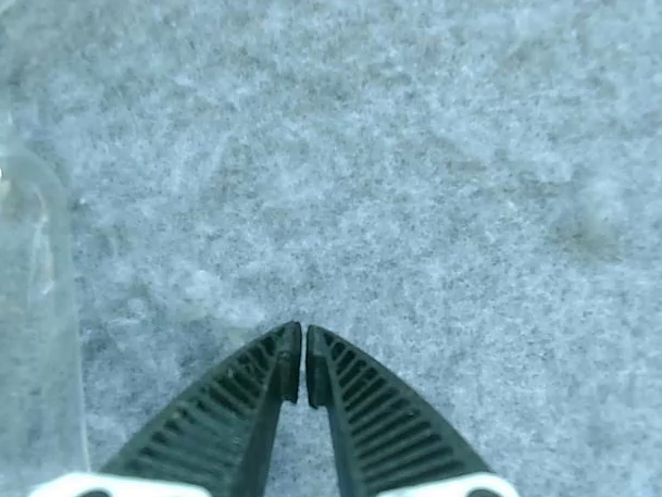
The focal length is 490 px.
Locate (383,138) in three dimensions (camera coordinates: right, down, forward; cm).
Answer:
(1.6, -3.3, 14.6)

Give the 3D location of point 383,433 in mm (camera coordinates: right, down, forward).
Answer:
(10, 34, 91)

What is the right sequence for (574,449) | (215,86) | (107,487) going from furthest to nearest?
(215,86) > (574,449) > (107,487)

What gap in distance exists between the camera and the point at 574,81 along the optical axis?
0.144 metres

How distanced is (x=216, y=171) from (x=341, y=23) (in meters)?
0.060

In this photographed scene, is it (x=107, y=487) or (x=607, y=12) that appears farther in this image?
(x=607, y=12)

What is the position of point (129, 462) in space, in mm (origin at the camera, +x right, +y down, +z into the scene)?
(-33, 35, 81)

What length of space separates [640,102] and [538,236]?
0.050 meters

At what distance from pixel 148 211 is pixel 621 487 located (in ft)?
0.498

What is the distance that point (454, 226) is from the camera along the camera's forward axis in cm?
14.1

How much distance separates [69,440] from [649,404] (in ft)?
0.526

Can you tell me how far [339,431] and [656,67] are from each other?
0.138 meters

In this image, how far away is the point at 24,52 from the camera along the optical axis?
6.29 inches

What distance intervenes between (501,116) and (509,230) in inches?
1.33

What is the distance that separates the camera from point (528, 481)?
13.0 cm

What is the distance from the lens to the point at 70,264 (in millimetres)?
148

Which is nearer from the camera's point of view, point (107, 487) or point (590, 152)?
point (107, 487)

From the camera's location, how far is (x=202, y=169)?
0.149 m

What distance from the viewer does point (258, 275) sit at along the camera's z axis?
14.3 cm

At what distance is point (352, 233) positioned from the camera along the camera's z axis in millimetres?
143

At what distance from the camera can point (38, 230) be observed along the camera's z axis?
0.150 metres

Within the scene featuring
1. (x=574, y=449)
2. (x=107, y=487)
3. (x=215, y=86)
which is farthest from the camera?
(x=215, y=86)
